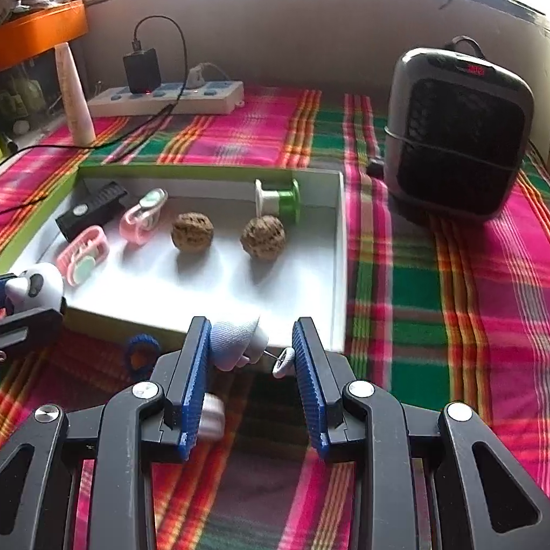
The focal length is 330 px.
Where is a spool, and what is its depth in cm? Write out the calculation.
Position in the image: (282, 204)
Opposite edges: (255, 202), (300, 200)
Size in the image = √((300 − 255)² + (202 − 200)²) = 45 px
Real size ≈ 3.2 cm
Depth = focal length × real size ÷ size in the image = 330 × 3.2 ÷ 45 = 23.5 cm
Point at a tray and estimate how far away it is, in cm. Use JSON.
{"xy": [150, 286], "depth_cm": 21.8}
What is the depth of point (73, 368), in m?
0.17
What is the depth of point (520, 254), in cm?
21.2
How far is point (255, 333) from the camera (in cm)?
10.8
